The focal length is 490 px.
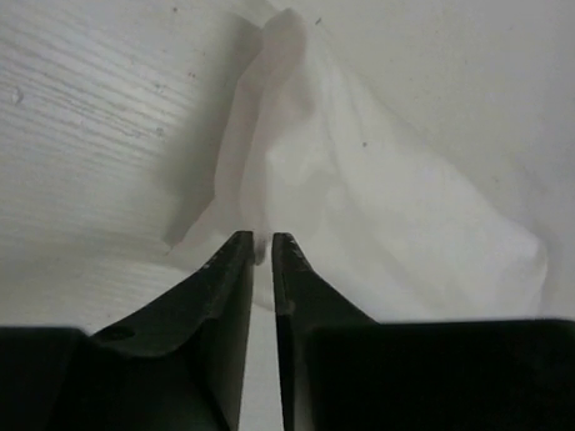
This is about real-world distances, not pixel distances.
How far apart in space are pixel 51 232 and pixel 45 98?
4.3cm

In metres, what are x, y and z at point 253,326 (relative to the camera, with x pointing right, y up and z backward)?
(-0.016, -0.050, -0.222)

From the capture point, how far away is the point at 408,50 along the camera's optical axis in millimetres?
280

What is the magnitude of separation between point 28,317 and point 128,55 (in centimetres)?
9.3

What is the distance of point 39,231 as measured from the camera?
0.15m

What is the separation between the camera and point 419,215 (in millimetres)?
293

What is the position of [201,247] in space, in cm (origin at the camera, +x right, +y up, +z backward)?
(-3.4, -1.3, -19.7)

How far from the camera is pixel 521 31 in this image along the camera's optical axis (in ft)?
1.27

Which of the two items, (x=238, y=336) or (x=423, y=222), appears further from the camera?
(x=423, y=222)

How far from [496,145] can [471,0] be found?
0.366 ft

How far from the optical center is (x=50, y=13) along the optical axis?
0.15 meters

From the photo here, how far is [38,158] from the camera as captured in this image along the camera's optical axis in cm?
14.9

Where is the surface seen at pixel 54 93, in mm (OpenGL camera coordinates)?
(-74, 39, -150)

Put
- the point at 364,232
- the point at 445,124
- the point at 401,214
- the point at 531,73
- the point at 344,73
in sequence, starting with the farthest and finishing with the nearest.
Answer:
the point at 531,73
the point at 445,124
the point at 401,214
the point at 364,232
the point at 344,73

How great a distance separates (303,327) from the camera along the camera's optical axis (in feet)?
0.25

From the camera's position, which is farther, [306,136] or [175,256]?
[306,136]

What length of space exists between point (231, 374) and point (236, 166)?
0.332 feet

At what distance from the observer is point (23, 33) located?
141mm

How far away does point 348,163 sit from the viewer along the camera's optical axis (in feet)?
0.78

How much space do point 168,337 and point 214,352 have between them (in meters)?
0.01

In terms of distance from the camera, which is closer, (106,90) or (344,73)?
(106,90)

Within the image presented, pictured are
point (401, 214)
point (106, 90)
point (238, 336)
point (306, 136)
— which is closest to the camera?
point (238, 336)
